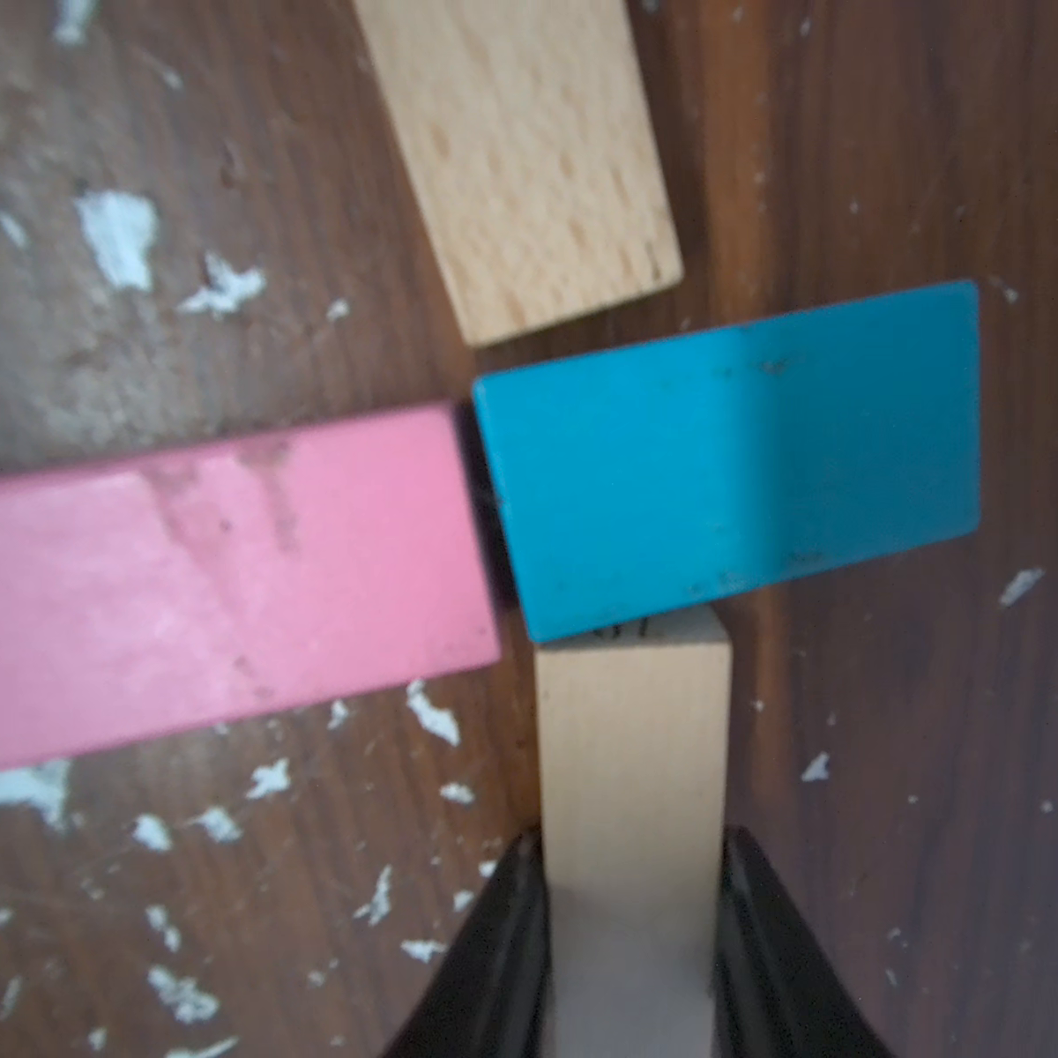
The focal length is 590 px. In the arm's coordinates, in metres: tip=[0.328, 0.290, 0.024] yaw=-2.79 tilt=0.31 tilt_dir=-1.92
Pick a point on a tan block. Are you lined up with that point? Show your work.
Tan block: at (635, 732)
Where the gripper would land: (612, 870)
Error right in the image ~ -0.002 m
Error up in the image ~ 0.034 m
Image right, in the arm's axes = (cos(yaw), sin(yaw)) = (cos(-2.79), sin(-2.79)) = (-0.939, -0.344)
Image up, in the arm's axes = (-sin(yaw), cos(yaw)) = (0.344, -0.939)
Move = error right * image right + error up * image up = -0.002 * (-0.939, -0.344) + 0.034 * (0.344, -0.939) = (0.014, -0.031) m
Goal = tip + move = (0.328, 0.290) + (0.014, -0.031) = (0.342, 0.259) m
Length of the move = sqrt(0.014**2 + (-0.031)**2) = 0.034 m
Lined up (within 0.02 m)? 0.034 >= 0.02, so no
